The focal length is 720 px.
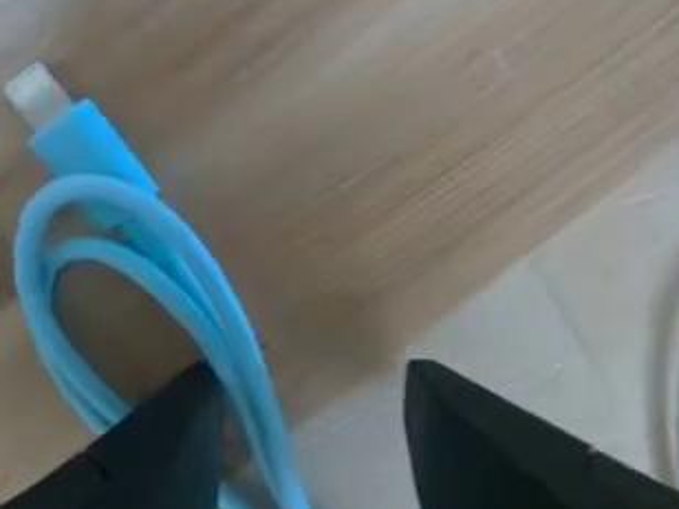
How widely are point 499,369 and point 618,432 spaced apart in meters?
0.027

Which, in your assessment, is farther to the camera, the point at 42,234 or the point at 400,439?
the point at 400,439

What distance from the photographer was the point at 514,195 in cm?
11.0

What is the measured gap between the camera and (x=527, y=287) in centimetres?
11.5

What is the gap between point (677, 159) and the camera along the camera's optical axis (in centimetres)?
11.6

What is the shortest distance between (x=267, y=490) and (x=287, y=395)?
0.049ft

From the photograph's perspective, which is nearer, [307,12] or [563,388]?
[307,12]

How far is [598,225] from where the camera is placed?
11.5cm

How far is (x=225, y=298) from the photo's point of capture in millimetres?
91

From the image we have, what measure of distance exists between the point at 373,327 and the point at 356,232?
15 mm

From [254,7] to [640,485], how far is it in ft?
0.229

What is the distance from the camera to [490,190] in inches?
4.27

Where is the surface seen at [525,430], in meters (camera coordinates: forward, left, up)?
(0.082, -0.020, -0.020)

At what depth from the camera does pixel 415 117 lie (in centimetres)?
10.2

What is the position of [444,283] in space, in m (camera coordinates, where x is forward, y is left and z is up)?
(0.110, -0.015, -0.004)

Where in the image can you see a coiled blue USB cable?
[137,247]

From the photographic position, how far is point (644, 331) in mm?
123
